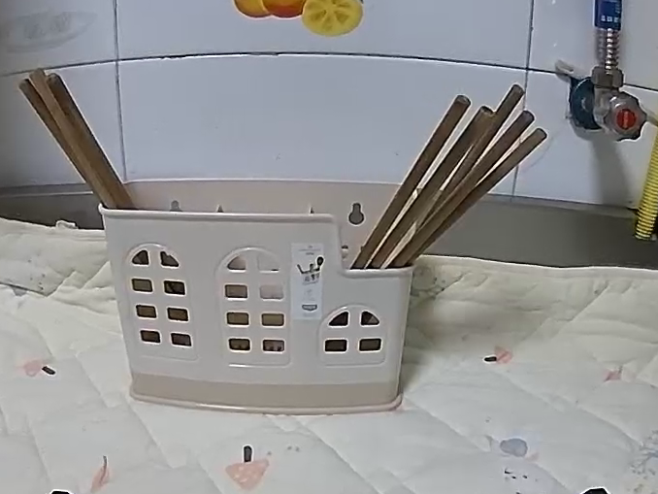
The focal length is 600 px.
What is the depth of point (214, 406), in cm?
40.7
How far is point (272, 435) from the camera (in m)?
0.39
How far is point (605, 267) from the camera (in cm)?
47.0
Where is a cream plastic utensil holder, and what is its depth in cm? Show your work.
Pixel: (241, 312)
Edges: (120, 308), (406, 316)
Size in pixels = sqrt((406 - 120)^2 + (316 - 308)^2) = 286 px
True size ≈ 18.7 cm
Distance from the camera = focal length * true size / size in pixels = 600 * 18.7 / 286 = 39.2 cm
